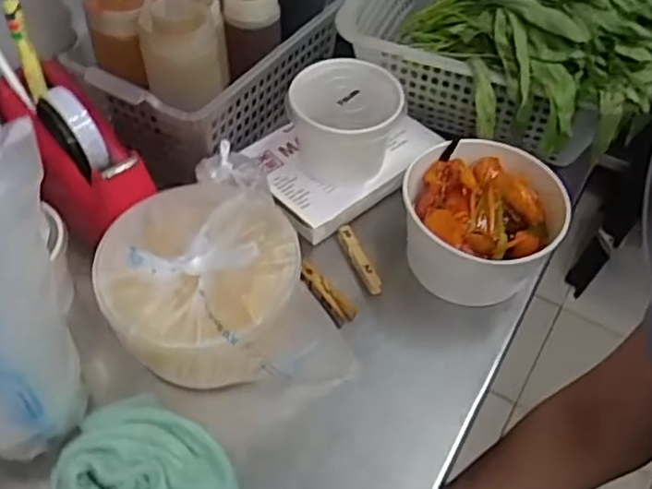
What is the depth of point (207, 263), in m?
0.481
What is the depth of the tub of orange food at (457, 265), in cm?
58.6
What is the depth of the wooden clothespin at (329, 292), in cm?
57.2
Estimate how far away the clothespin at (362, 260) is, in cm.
59.9
